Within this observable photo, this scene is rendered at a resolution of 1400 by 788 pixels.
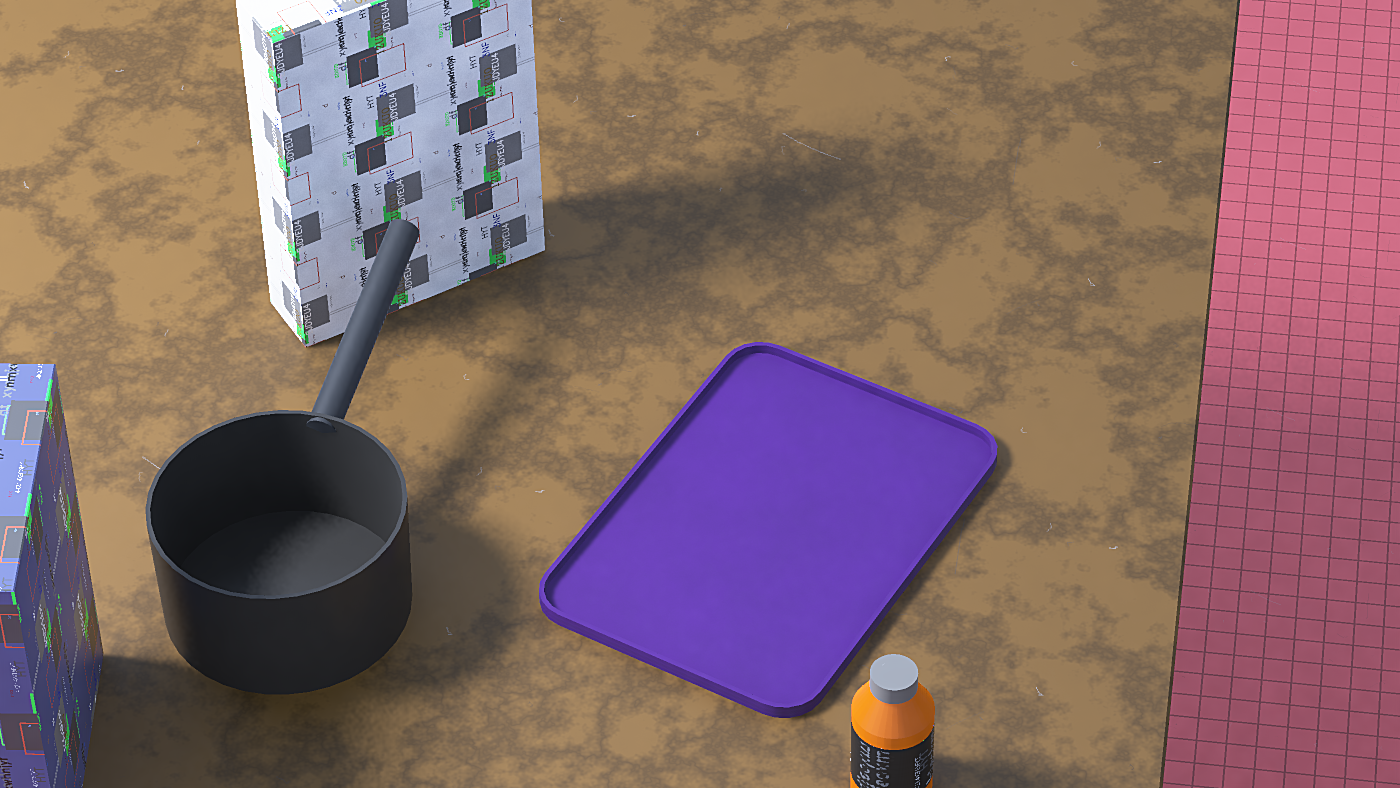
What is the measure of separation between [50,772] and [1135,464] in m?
0.782

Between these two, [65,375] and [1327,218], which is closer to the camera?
[65,375]

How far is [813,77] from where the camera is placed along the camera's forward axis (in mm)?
3294

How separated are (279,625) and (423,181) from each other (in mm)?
387

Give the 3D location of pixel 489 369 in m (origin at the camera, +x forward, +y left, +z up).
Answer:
(3.078, 0.147, 0.017)

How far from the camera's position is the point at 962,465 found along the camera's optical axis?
300.1 centimetres

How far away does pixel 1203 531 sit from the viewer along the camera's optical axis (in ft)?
13.818

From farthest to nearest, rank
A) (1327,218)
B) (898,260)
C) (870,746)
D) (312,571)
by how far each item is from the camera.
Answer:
(1327,218)
(898,260)
(312,571)
(870,746)

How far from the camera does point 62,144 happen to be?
325.3 cm

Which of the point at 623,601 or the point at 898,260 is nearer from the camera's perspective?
the point at 623,601

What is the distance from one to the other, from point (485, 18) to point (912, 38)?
456 mm

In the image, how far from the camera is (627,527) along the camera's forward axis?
2.964 metres

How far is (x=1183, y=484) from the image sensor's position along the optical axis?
117.67 inches

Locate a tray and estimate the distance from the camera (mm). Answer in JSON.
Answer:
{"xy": [769, 528], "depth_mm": 2961}

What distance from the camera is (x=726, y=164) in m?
3.227

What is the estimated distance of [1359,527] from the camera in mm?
4212

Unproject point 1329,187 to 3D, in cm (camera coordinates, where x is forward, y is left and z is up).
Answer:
(455.6, -65.2, 21.4)

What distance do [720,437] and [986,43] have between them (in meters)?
0.464
